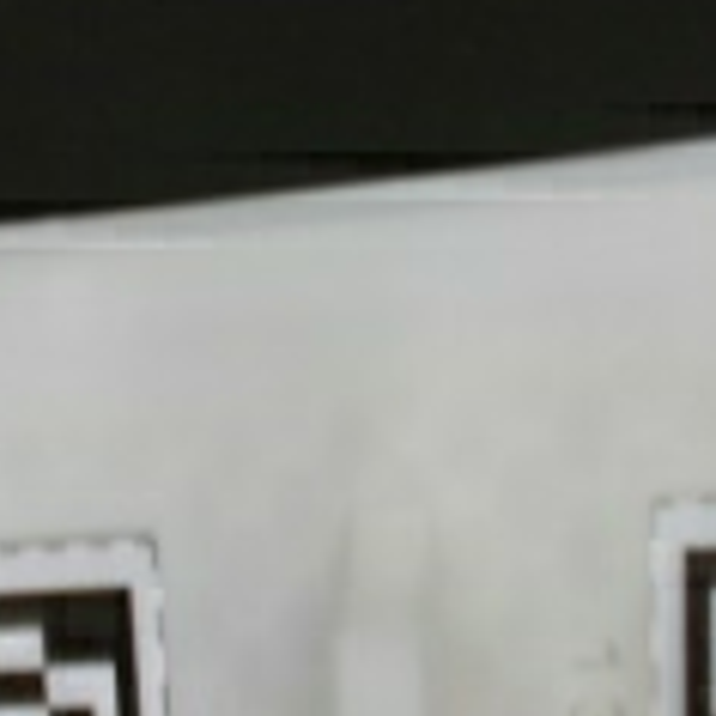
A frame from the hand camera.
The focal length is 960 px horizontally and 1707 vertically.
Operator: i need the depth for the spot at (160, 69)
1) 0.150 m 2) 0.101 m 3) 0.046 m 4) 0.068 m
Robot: 2) 0.101 m
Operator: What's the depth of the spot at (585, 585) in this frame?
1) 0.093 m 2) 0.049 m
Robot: 1) 0.093 m
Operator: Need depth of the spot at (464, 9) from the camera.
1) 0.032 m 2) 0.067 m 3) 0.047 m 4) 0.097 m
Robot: 4) 0.097 m
